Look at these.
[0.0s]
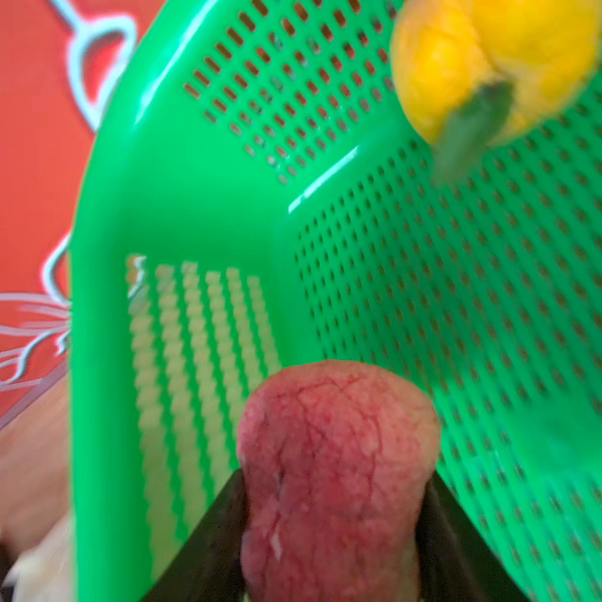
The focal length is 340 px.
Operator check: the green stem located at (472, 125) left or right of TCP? Right
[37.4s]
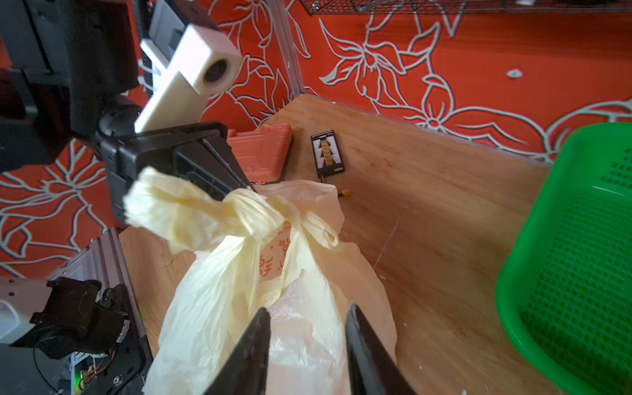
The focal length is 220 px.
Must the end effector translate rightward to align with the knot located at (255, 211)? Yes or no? No
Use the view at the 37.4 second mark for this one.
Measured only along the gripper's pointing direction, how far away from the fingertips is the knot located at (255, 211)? About 0.050 meters
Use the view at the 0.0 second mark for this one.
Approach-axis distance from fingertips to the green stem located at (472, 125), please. About 0.062 meters
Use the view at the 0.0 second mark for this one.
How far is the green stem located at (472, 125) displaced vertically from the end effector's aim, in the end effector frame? Up: 0.085 meters
